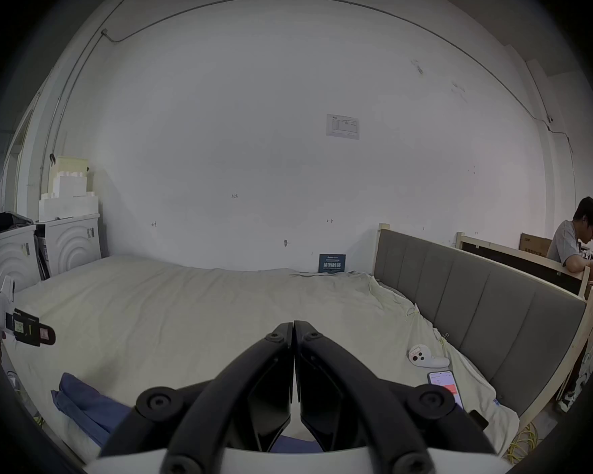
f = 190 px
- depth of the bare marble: Not found.
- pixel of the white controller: (x=424, y=357)
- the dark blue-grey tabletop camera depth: No dark blue-grey tabletop in view.
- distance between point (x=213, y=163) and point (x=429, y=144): 157.1cm.
